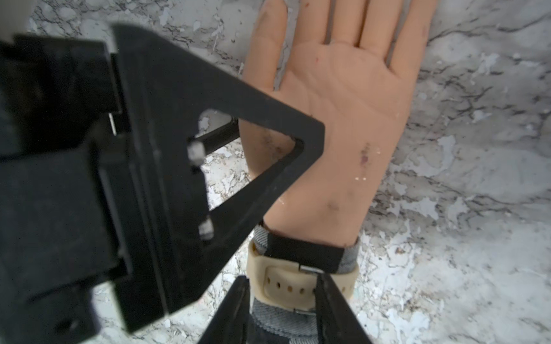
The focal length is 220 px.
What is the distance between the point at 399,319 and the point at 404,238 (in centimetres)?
5.0

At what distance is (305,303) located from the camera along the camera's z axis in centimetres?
10.1

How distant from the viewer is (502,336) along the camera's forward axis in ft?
0.407

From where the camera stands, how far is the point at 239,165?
0.528 feet

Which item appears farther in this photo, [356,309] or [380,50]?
[356,309]

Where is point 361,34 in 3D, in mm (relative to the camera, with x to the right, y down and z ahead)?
(44, -66, 109)

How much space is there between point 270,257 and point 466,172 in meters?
0.117

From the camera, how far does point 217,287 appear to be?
182 millimetres

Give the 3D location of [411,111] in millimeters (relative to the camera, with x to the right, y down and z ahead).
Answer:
(79, -33, 124)

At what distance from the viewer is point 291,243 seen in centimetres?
10.5

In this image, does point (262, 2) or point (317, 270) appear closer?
point (317, 270)

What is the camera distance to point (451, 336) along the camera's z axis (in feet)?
0.434

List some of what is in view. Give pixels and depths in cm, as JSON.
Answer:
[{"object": "beige strap", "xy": [287, 287], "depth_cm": 10.2}]

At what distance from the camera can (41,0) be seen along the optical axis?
20.7 centimetres

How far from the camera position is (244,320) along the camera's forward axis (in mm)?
88

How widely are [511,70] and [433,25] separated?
0.044 meters

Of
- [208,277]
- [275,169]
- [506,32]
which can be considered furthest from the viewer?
[506,32]

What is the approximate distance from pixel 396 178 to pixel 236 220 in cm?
10.6
